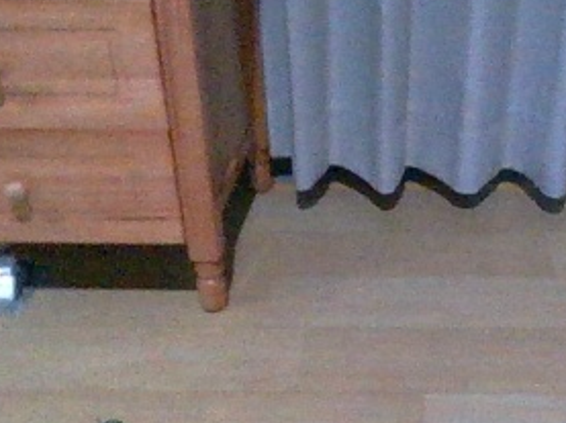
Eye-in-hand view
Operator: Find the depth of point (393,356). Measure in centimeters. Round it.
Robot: 97 cm
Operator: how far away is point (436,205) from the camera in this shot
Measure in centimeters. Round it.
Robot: 128 cm
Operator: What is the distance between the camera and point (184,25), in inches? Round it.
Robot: 35 in
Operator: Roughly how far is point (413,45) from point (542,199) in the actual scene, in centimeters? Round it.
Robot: 35 cm
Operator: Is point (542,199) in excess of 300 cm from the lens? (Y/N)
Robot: N
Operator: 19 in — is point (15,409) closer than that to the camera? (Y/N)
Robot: N
